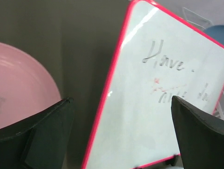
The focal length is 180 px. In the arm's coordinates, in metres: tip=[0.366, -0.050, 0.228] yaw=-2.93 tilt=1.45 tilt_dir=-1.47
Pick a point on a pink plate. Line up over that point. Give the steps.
Pink plate: at (6, 81)
Spot straight below the gripper: (37, 139)
Gap right in the picture ≈ -0.070 m
Gap up in the picture ≈ 0.071 m
Picture right, in the arm's axes = (cos(yaw), sin(yaw)) = (cos(-2.93), sin(-2.93)) = (-0.978, -0.210)
Picture up, in the arm's axes = (-sin(yaw), cos(yaw)) = (0.210, -0.978)
Move = gap right * picture right + gap up * picture up = -0.070 * (-0.978, -0.210) + 0.071 * (0.210, -0.978) = (0.083, -0.055) m
New position = tip + move = (0.366, -0.050) + (0.083, -0.055) = (0.449, -0.105) m
Distance to move = sqrt(0.083^2 + (-0.055)^2) = 0.100 m
Lined up before moving (within 0.02 m)? 0.100 >= 0.02, so no
